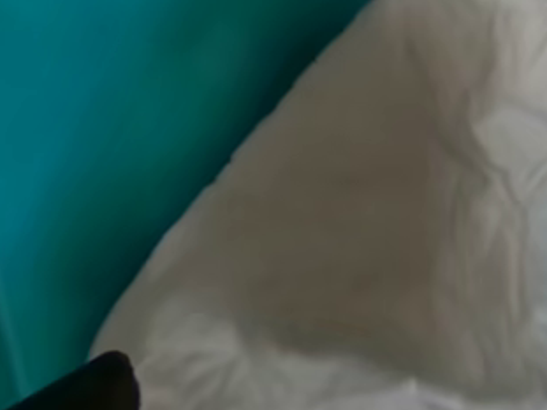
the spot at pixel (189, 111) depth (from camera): 4 in
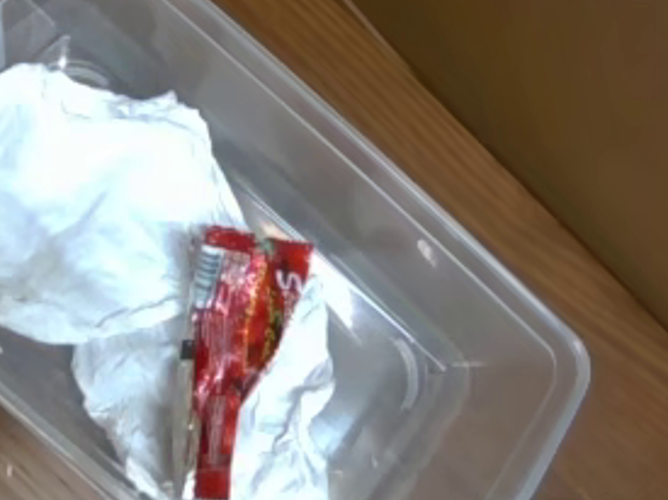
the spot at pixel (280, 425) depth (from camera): 16 in
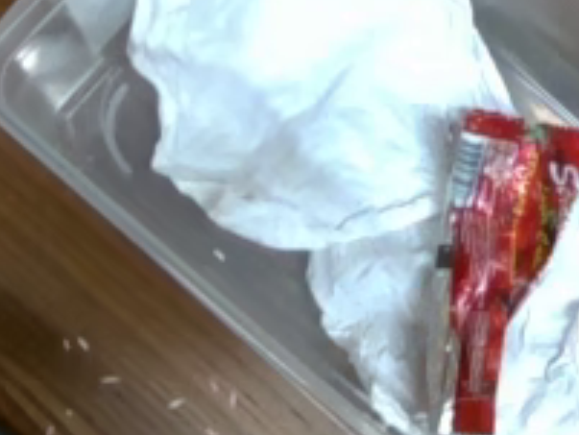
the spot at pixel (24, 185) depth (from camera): 16 in
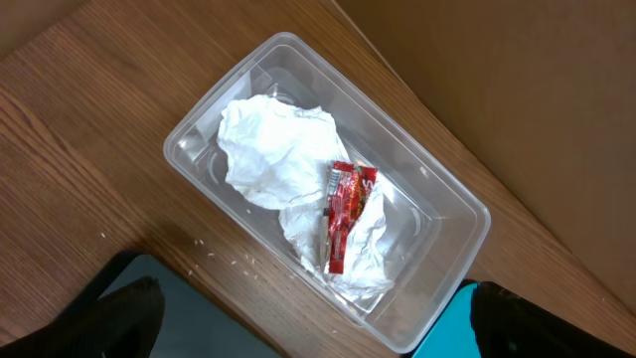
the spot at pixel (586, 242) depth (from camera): 18 in
